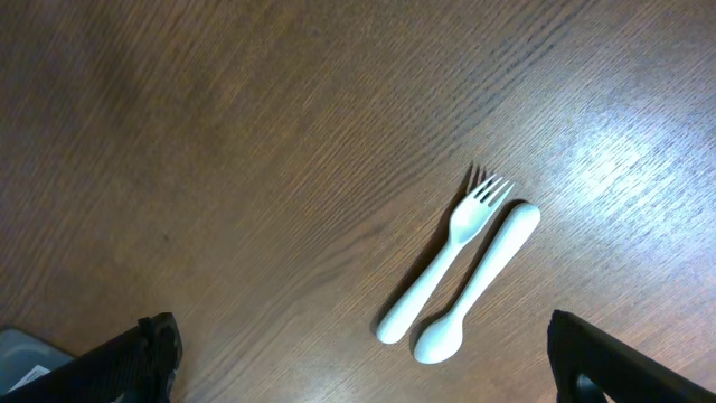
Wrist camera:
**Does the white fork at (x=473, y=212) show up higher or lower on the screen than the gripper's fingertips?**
higher

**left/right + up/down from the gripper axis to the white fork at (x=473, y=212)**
0.082 m to the right and 0.042 m down

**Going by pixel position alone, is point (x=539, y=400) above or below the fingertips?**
below

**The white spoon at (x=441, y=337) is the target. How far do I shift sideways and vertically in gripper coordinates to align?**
0.069 m to the right and 0.150 m down

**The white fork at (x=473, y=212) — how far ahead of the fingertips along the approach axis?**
0.157 m

